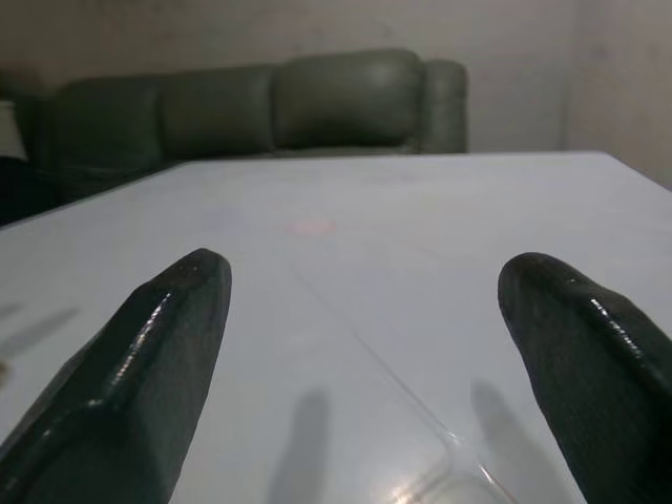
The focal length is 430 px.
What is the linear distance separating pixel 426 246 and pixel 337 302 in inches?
4.51

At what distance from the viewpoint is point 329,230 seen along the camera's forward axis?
400 mm

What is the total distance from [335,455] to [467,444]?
5.1 centimetres

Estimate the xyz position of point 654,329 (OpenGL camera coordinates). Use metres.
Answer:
(0.049, -0.012, -0.066)

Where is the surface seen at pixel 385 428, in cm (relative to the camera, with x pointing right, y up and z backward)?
(2.0, -7.3, -17.3)

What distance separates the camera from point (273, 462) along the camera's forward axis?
16.1 centimetres

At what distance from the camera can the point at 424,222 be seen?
0.406 meters

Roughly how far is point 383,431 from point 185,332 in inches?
4.92

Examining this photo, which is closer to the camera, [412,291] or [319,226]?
[412,291]

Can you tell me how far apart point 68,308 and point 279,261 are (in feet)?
0.488

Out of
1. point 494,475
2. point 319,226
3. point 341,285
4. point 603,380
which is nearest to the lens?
point 603,380

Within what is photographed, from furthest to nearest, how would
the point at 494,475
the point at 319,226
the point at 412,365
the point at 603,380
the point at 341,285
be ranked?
the point at 319,226 → the point at 341,285 → the point at 412,365 → the point at 494,475 → the point at 603,380

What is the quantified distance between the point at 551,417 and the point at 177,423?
0.226 ft

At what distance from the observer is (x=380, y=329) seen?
0.239 meters

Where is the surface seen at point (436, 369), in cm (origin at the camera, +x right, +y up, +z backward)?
(4.8, -5.7, -20.4)

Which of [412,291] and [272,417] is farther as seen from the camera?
[412,291]

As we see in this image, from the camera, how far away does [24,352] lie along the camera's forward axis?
0.783 ft

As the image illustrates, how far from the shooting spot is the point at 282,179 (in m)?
0.641

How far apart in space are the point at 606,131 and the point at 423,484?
1.108 metres

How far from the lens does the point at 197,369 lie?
3.12 inches

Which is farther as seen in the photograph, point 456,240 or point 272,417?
point 456,240

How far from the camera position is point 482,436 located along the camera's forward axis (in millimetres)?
166

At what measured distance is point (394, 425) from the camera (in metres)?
0.174
